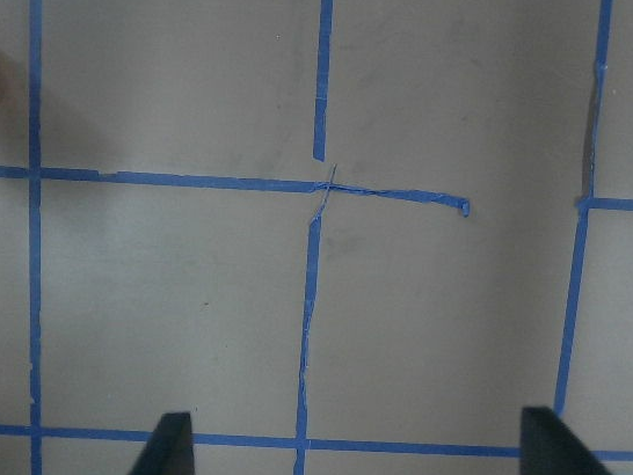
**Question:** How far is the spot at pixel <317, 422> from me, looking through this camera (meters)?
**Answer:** Roughly 0.503 m.

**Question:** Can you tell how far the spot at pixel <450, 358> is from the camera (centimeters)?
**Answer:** About 49.7 cm from the camera.

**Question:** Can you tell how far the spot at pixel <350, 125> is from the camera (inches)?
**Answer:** Looks like 18.3 in.

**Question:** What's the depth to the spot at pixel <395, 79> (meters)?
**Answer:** Roughly 0.459 m.

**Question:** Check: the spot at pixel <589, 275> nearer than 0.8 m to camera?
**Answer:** Yep

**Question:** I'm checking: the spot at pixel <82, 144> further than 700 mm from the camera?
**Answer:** Nope

